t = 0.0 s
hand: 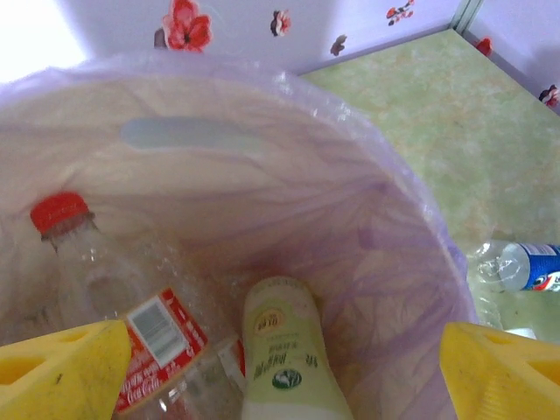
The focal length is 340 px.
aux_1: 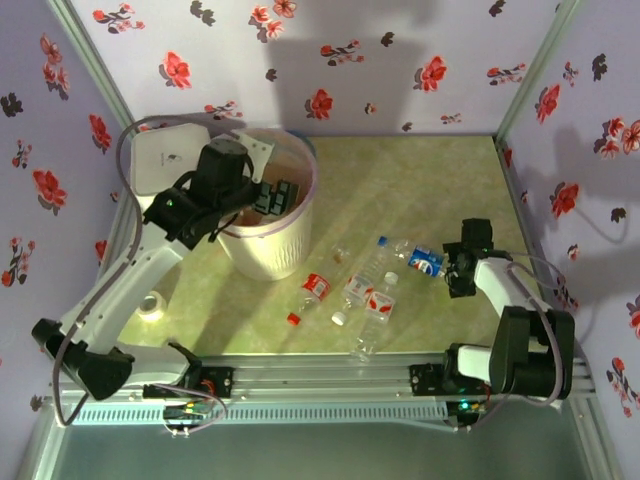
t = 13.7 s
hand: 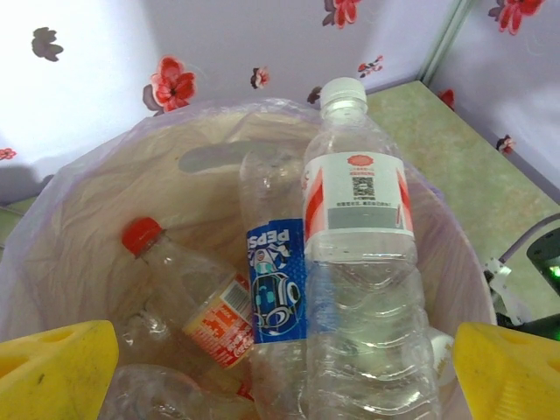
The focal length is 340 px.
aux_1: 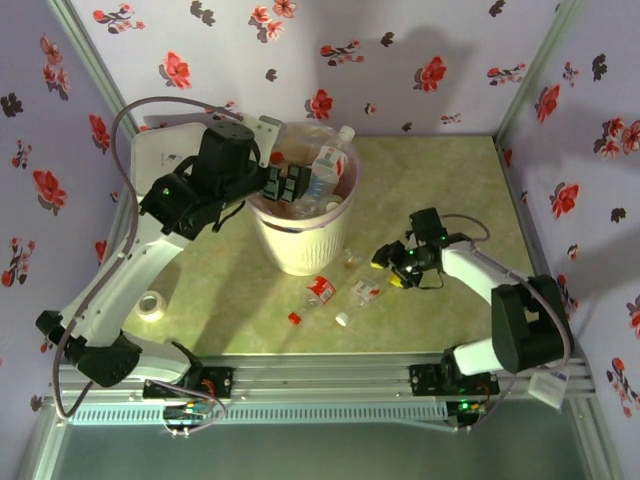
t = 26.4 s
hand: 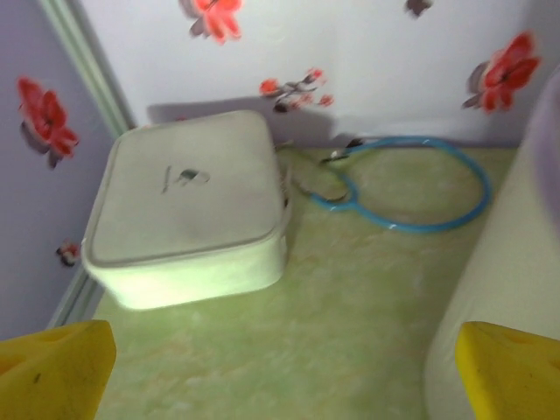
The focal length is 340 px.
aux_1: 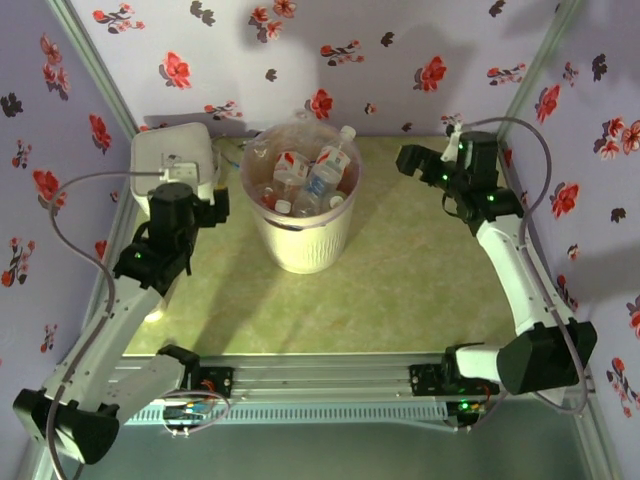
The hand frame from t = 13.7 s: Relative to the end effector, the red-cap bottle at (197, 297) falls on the left.
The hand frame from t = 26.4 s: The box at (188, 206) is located 324 mm from the end effector's fingertips.
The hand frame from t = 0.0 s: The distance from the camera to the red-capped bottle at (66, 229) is 202 mm.
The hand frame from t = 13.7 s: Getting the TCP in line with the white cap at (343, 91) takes 38 mm right and 29 mm up.
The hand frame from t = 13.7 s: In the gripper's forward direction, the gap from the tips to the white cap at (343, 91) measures 174 mm.
